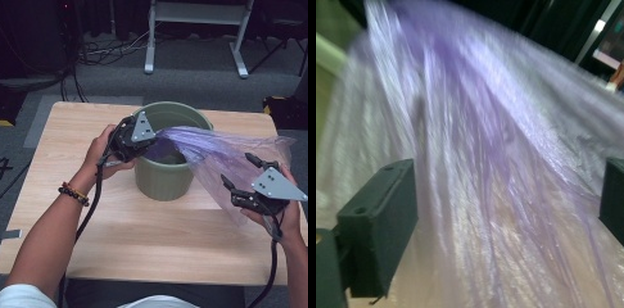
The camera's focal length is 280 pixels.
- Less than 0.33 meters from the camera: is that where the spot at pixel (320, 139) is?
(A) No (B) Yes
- (B) Yes
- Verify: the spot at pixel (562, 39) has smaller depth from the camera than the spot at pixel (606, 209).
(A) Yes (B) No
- (B) No
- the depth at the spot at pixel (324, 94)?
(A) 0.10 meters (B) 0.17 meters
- (B) 0.17 meters
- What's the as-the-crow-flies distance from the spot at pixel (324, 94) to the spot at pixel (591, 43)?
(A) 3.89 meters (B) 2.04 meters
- (B) 2.04 meters
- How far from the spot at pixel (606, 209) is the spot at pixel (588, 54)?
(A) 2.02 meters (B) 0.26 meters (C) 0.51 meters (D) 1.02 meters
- (A) 2.02 meters
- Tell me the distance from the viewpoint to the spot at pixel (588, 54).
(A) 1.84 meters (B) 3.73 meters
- (A) 1.84 meters
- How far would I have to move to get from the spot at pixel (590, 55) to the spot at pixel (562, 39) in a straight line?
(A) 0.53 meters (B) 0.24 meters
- (B) 0.24 meters
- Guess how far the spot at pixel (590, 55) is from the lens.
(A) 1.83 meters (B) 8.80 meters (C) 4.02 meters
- (A) 1.83 meters
